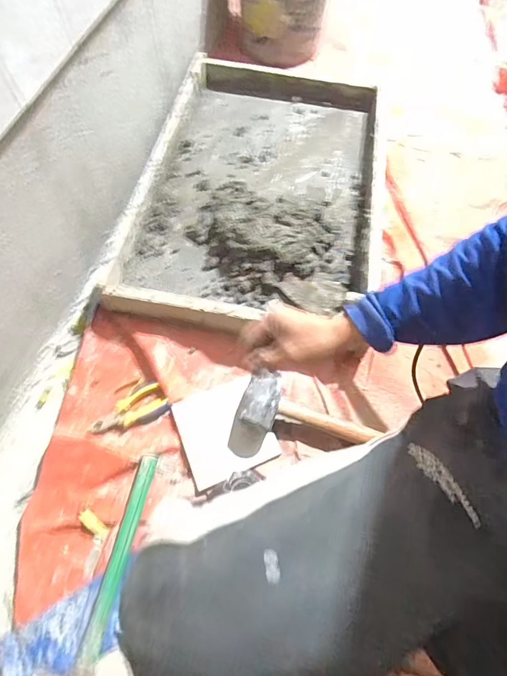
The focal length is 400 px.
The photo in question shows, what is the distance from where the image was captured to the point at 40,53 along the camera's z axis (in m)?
0.51

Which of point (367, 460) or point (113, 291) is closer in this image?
point (367, 460)

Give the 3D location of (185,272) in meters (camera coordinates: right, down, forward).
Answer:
(-0.144, -0.145, 0.838)

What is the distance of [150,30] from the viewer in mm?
802

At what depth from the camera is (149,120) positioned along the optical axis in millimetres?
873

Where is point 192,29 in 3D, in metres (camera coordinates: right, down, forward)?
(-0.163, -0.826, 0.979)

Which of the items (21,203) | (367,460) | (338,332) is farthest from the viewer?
(21,203)

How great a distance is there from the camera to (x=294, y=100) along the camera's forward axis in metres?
1.04

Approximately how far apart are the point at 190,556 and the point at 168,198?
0.81m

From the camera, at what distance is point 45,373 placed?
30.13 inches

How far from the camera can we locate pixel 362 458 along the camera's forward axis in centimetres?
36.8

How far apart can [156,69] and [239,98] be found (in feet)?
0.92

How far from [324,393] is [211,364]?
21.9 cm

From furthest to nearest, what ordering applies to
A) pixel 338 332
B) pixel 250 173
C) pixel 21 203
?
pixel 250 173
pixel 21 203
pixel 338 332

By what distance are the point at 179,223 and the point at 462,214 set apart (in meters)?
0.69

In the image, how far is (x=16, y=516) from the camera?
0.69 metres

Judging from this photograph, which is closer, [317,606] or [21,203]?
[317,606]

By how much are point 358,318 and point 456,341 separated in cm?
11.1

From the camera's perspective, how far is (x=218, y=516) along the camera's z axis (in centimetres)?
30.3

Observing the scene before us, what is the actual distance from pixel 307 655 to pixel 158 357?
555 mm

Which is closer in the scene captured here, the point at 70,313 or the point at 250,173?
the point at 70,313

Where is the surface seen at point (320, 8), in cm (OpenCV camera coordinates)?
(19.3, -94.4, 103.4)

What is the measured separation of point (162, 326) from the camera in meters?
0.78
